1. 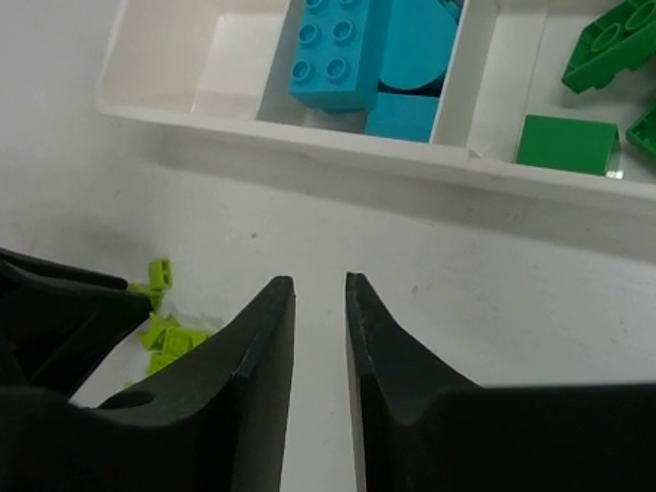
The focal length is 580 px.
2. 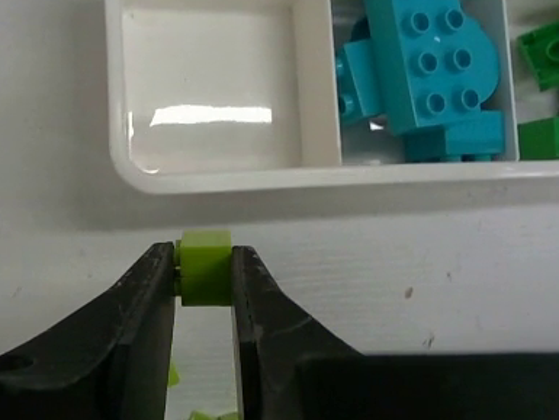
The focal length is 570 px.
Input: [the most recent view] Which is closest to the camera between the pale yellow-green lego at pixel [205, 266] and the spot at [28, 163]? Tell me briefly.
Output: the pale yellow-green lego at pixel [205, 266]
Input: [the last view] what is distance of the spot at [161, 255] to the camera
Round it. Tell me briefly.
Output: Approximately 5 inches.
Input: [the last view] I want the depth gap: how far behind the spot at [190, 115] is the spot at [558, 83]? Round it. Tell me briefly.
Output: Something like 2 inches.
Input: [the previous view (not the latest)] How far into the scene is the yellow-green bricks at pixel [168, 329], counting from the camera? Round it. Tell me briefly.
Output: Approximately 12 inches.
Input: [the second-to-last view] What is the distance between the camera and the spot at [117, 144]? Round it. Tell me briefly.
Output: 14 inches.
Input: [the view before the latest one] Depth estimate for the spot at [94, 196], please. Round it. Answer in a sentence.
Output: I'd say 15 inches.
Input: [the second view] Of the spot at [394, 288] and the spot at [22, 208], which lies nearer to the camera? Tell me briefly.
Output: The spot at [22, 208], by the look of it.
